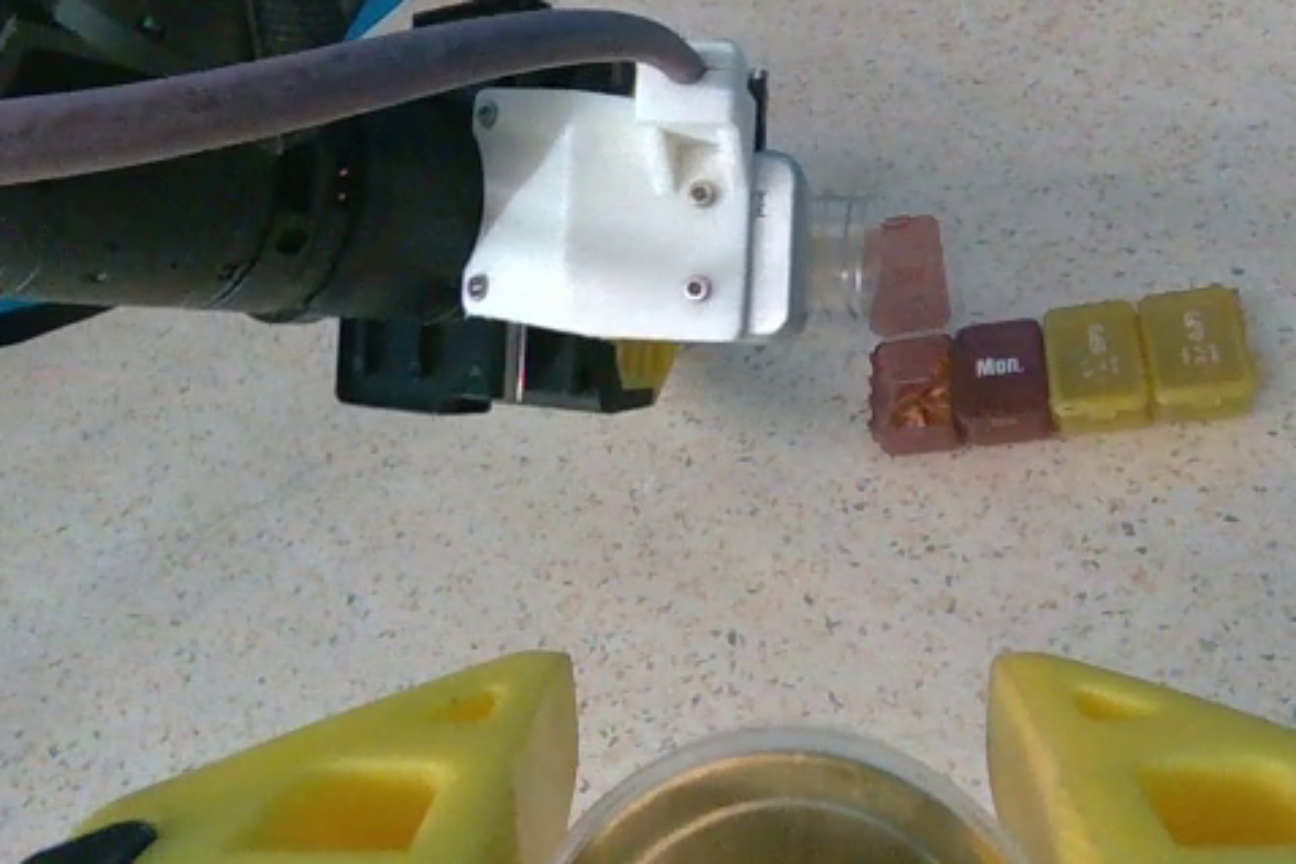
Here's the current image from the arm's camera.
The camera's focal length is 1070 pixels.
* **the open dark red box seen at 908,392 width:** 3 centimeters.
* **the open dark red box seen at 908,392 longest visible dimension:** 4 centimeters.
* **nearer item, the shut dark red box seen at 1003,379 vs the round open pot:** The round open pot.
